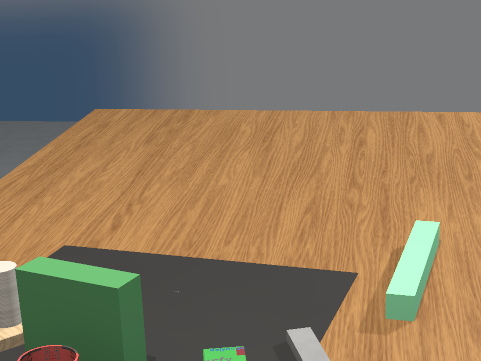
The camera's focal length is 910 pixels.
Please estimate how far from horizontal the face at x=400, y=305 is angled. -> 90 degrees
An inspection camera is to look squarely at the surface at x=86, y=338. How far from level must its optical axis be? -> 0 degrees
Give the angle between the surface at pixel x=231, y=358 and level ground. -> 0 degrees
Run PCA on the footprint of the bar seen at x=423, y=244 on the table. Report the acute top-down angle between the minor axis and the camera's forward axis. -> 72 degrees
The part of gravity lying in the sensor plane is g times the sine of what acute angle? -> 73 degrees
